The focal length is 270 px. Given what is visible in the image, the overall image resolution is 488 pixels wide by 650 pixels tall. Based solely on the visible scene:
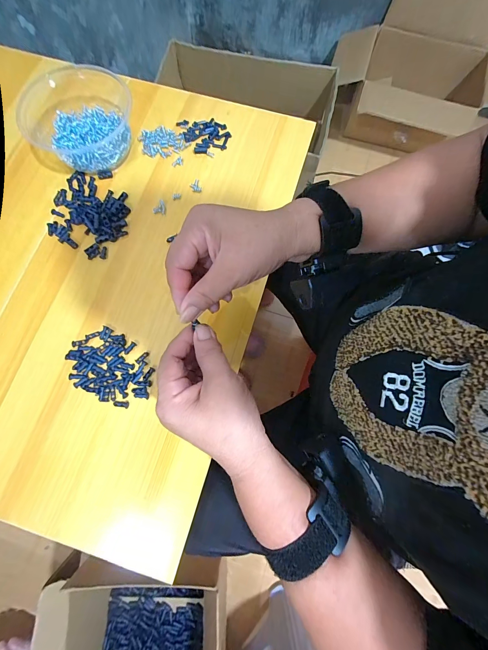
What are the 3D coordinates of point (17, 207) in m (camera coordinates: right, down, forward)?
(-0.315, -0.164, 0.382)

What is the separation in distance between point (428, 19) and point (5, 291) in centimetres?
135.9

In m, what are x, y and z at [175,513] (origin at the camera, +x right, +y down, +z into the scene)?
(-0.075, 0.204, 0.297)

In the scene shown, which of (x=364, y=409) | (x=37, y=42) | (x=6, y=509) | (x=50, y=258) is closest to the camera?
(x=364, y=409)

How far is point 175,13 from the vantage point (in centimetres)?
98.7

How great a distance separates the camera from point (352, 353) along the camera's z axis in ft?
0.841

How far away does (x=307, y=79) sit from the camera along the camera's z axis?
0.779 meters

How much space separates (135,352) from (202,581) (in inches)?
17.57

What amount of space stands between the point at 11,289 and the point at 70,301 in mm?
83

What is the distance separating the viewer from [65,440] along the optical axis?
307 mm

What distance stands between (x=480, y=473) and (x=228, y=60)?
1.032 meters

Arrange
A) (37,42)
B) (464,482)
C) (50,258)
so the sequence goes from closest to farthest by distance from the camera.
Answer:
(464,482) → (50,258) → (37,42)

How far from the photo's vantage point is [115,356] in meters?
0.319

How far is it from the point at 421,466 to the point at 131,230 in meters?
0.389

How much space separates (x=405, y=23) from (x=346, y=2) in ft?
0.763

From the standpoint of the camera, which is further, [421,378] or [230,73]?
[230,73]

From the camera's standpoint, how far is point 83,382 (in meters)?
0.311

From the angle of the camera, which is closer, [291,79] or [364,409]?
[364,409]

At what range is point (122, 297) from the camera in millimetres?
337

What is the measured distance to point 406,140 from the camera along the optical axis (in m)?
0.947

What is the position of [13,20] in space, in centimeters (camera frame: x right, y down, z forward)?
(-43.5, -57.5, 51.8)

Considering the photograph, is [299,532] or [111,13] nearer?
[299,532]

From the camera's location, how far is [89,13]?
67.6 centimetres
